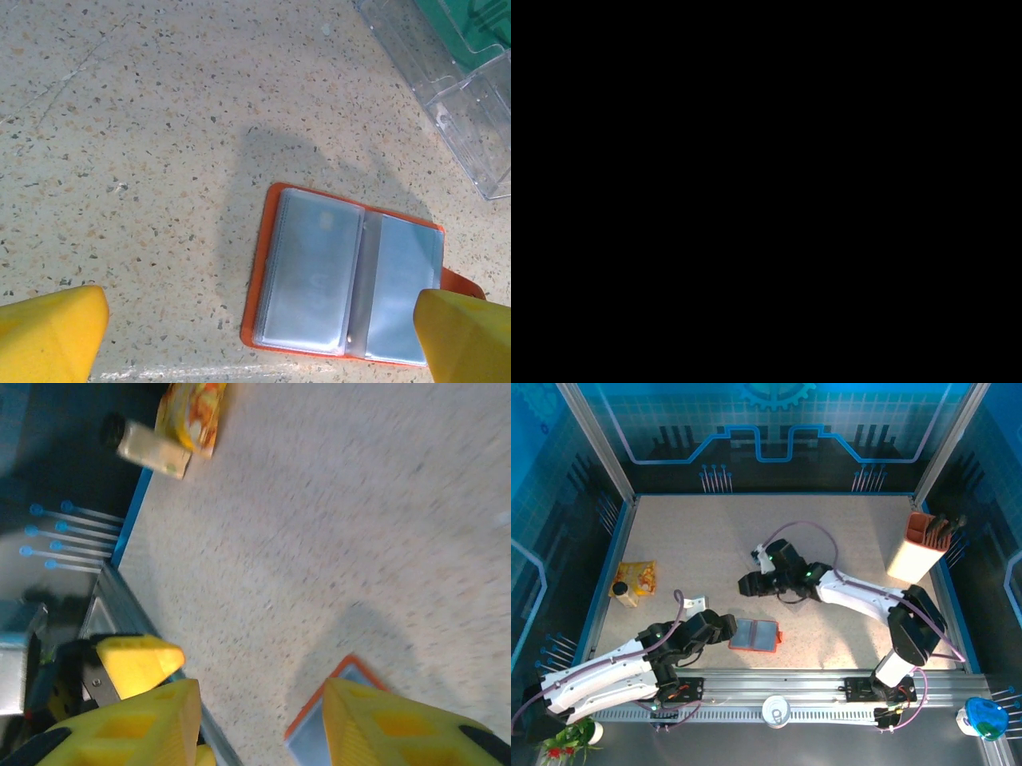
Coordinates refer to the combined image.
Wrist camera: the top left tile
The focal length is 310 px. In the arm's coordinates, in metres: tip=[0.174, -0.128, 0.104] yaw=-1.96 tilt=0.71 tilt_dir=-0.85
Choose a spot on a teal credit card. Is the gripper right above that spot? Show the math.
Teal credit card: pixel (463, 16)
Where the gripper would land: (202, 273)
Error right in the image ≈ 0.184 m
Error up in the image ≈ 0.187 m
Image right, in the arm's axes = (cos(yaw), sin(yaw)) = (cos(-1.96), sin(-1.96)) = (-0.379, -0.925)
Image up, in the arm's axes = (-sin(yaw), cos(yaw)) = (0.925, -0.379)
Move = error right * image right + error up * image up = 0.184 * (-0.379, -0.925) + 0.187 * (0.925, -0.379) = (0.103, -0.241) m
New position = tip + move = (0.174, -0.128) + (0.103, -0.241) = (0.277, -0.369) m
Distance to move = sqrt(0.103^2 + (-0.241)^2) = 0.262 m
Lined up (within 0.02 m)? 0.262 >= 0.02, so no
